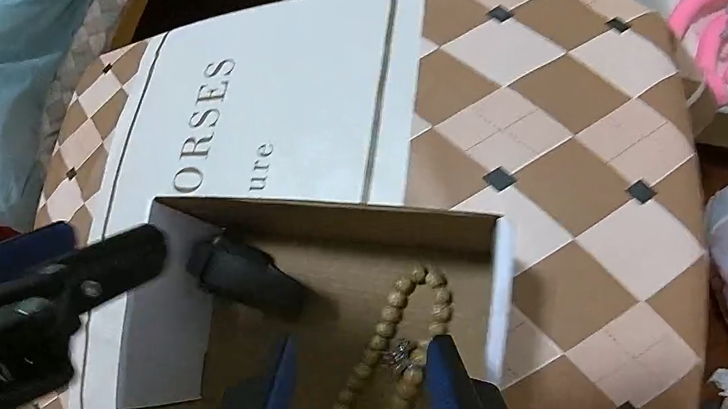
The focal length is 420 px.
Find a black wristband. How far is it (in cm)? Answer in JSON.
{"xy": [248, 277], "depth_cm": 21.0}
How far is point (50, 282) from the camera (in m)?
0.090
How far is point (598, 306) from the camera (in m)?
0.191
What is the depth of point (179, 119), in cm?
30.6
